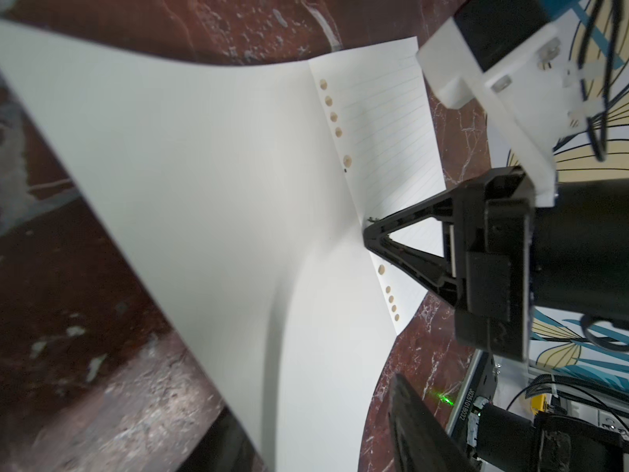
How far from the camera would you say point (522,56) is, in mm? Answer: 104mm
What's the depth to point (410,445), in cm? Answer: 7.2cm
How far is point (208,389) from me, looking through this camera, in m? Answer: 0.129m
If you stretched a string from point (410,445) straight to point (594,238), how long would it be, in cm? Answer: 10.3cm
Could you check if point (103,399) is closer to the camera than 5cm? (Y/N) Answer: N
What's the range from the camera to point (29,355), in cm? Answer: 9.1cm
